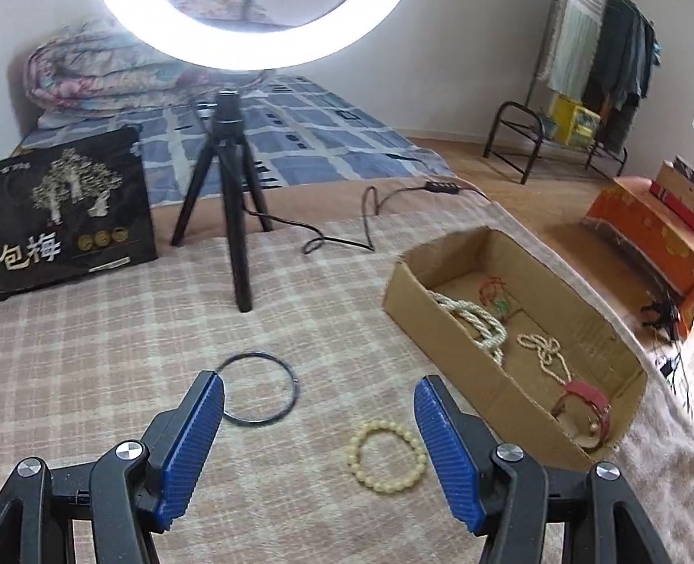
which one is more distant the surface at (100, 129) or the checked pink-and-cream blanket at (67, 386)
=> The surface at (100, 129)
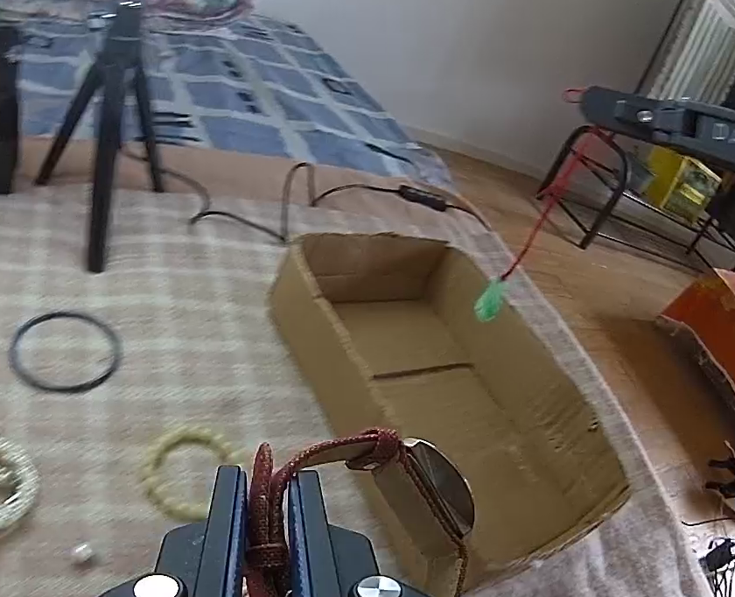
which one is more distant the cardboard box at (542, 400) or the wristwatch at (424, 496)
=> The cardboard box
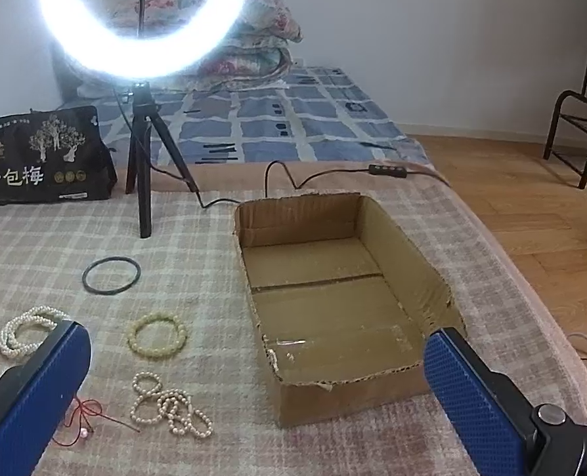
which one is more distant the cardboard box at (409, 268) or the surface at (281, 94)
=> The surface at (281, 94)
